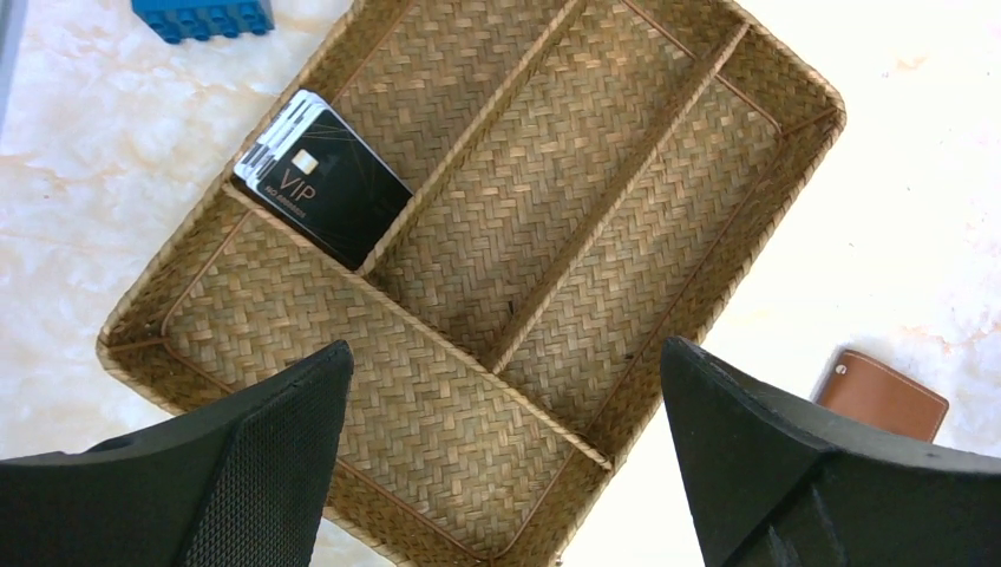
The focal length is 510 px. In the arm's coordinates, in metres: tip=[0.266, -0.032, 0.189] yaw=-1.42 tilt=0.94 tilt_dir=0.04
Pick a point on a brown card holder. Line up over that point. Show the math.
Brown card holder: pixel (870, 395)
Going straight down, the gripper lands at: (467, 330)
Offset right in the image ≈ 0.274 m
Offset up in the image ≈ -0.043 m
Image right, in the arm's axes = (cos(yaw), sin(yaw)) = (cos(-1.42), sin(-1.42)) = (0.150, -0.989)
Image up, in the arm's axes = (-sin(yaw), cos(yaw)) = (0.989, 0.150)
Move = offset right · image right + offset up · image up = 0.274 · (0.150, -0.989) + (-0.043) · (0.989, 0.150) = (-0.001, -0.277) m
New position = tip + move = (0.266, -0.032) + (-0.001, -0.277) = (0.265, -0.309) m
Distance to move = √((-0.001)² + (-0.277)²) = 0.277 m
Already lined up (within 0.02 m)? 0.277 ≥ 0.02, so no
